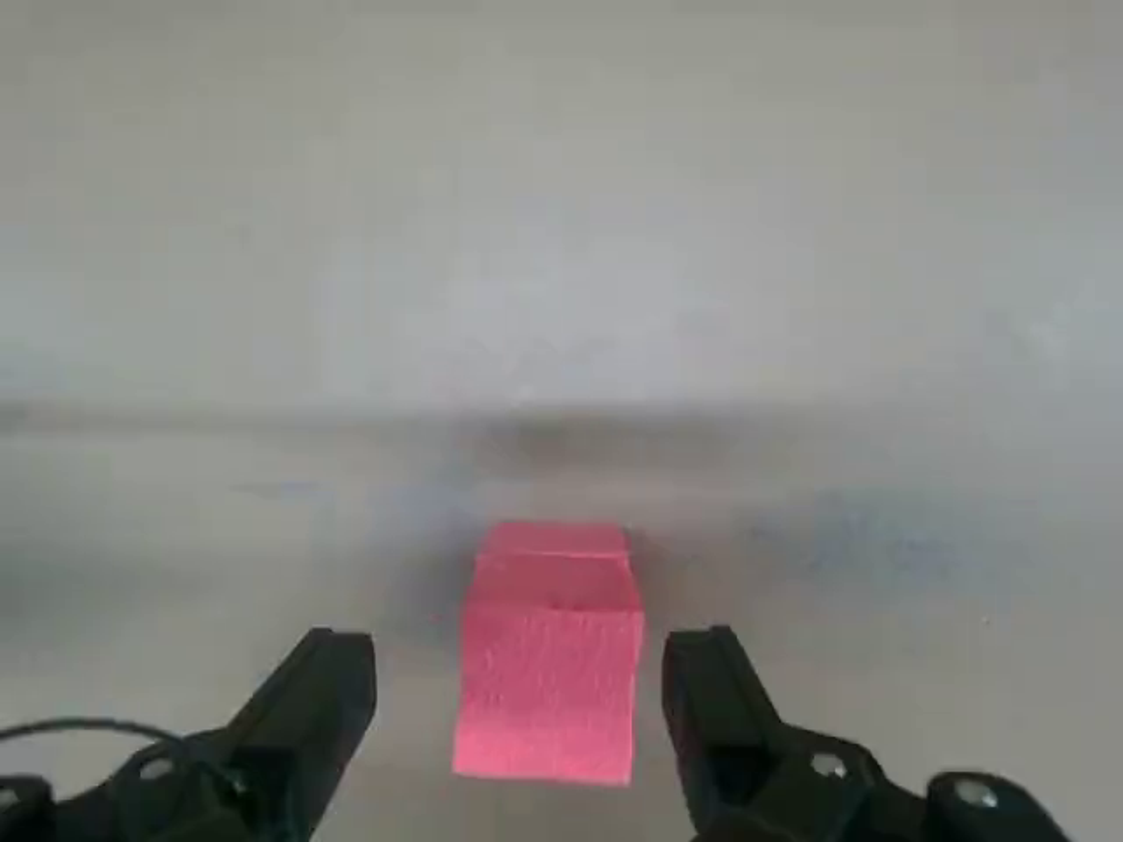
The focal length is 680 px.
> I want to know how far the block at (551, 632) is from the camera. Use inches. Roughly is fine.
9 inches
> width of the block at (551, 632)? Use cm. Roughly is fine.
6 centimetres
